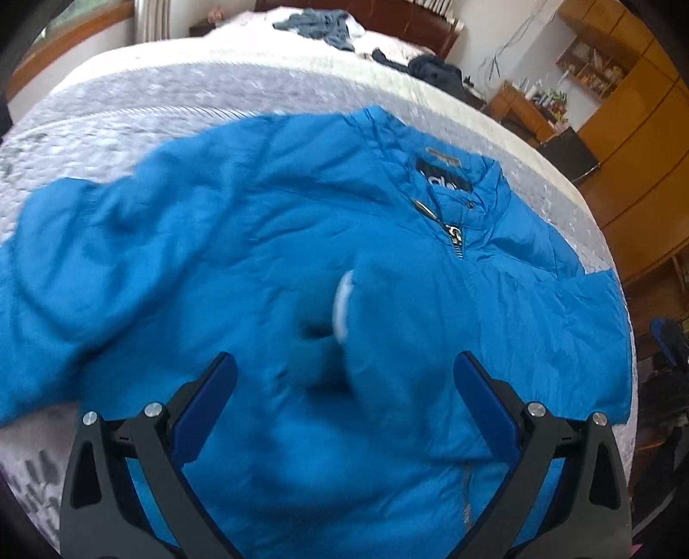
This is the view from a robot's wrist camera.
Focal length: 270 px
The spot at pixel x=451, y=161 and the spot at pixel x=355, y=465: distance?
A: 23.0in
B: 5.6in
C: 11.3in
-> C
Range to the spot at pixel x=518, y=213?
A: 15.7in
B: 5.9in
C: 9.7in
-> C
The spot at pixel x=355, y=465 — depth?
A: 8.5in
B: 4.2in
-> B
Check which of the spot at pixel x=554, y=397 and the spot at pixel x=521, y=222 is farther from the camera.
A: the spot at pixel x=554, y=397
B: the spot at pixel x=521, y=222
-> B
From the camera's point of view, which is nearer: the spot at pixel x=451, y=161 or the spot at pixel x=419, y=265?
A: the spot at pixel x=419, y=265
B: the spot at pixel x=451, y=161
-> A
Distance from the spot at pixel x=253, y=490 to the spot at pixel x=554, y=397?
A: 20.9in
B: 44.7in
C: 9.8in
-> C
How far is the spot at pixel x=419, y=265 located from the spot at pixel x=521, y=222?
A: 14.3in
B: 6.6in
C: 31.1in
-> B
